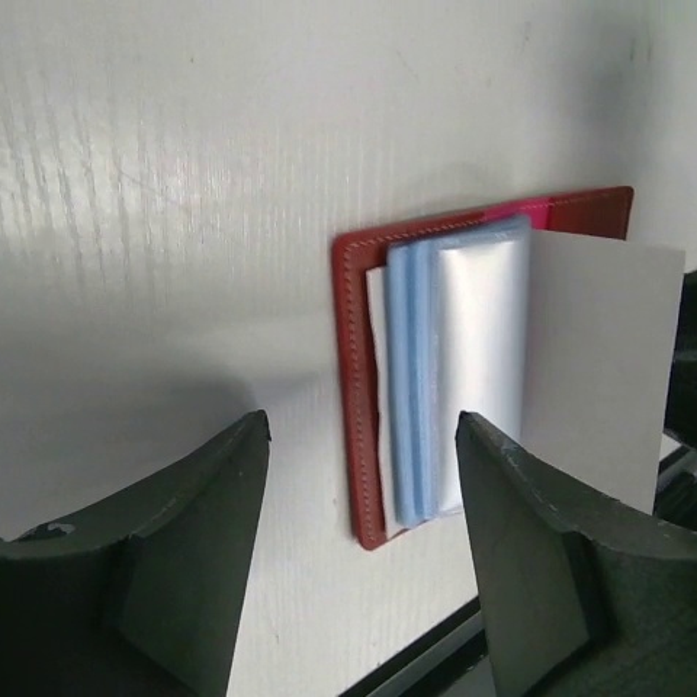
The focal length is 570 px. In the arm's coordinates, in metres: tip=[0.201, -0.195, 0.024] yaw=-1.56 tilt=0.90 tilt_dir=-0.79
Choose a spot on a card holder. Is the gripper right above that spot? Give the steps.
Card holder: at (598, 211)
Going straight down, the gripper lands at: (324, 405)
Offset right in the picture ≈ 0.135 m
Offset up in the picture ≈ 0.048 m
Picture right, in the arm's axes = (cos(yaw), sin(yaw)) = (cos(-1.56), sin(-1.56)) = (0.011, -1.000)
Picture up, in the arm's axes = (-sin(yaw), cos(yaw)) = (1.000, 0.011)
Move = offset right × picture right + offset up × picture up = 0.135 × (0.011, -1.000) + 0.048 × (1.000, 0.011) = (0.049, -0.134) m
Target = tip + move = (0.201, -0.195) + (0.049, -0.134) = (0.250, -0.329) m
Distance to move = √(0.049² + (-0.134)²) = 0.143 m
Lined up (within 0.02 m)? 0.143 ≥ 0.02, so no
